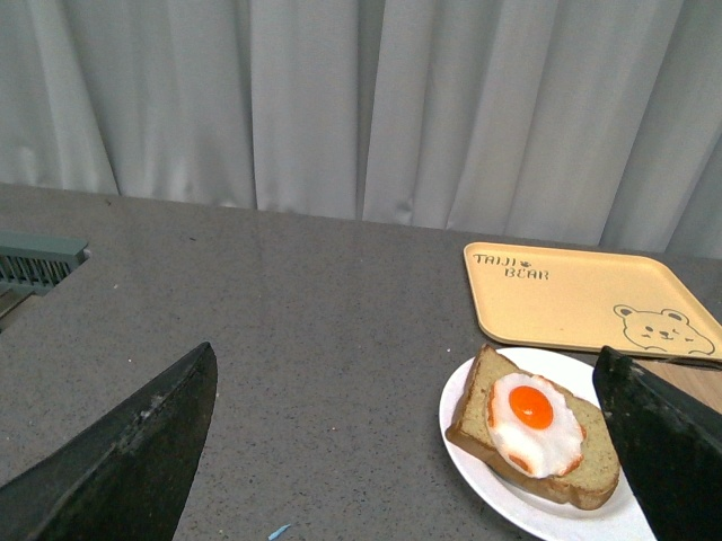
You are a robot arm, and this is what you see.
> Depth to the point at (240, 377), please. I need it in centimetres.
Roughly 45.8 centimetres from the viewpoint.
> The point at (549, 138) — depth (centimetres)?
65.4 centimetres from the camera.
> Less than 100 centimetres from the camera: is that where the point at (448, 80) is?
yep
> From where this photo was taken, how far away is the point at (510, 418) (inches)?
About 13.8 inches.
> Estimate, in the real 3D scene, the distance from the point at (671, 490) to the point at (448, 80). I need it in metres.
It comes to 0.636 metres.
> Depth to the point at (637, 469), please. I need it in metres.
0.085 metres from the camera.
